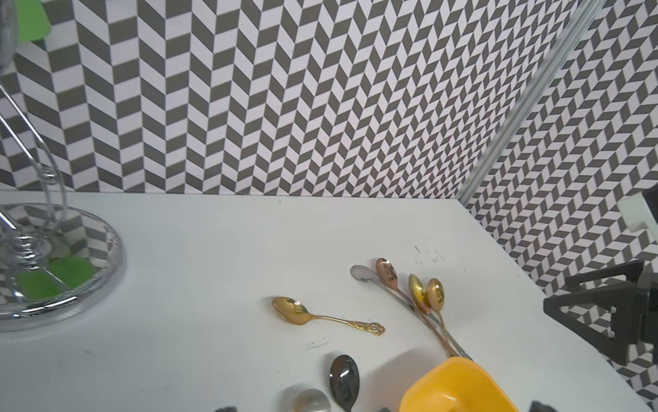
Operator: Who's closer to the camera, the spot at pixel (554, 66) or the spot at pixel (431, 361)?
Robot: the spot at pixel (431, 361)
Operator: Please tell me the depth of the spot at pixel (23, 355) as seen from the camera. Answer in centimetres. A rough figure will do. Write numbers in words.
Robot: thirty centimetres
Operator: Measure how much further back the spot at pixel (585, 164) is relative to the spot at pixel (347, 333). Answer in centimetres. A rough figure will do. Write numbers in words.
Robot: twenty-four centimetres
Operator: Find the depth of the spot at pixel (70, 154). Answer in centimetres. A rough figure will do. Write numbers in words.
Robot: forty-three centimetres
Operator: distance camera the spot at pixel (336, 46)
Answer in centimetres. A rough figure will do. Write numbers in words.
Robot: forty-nine centimetres
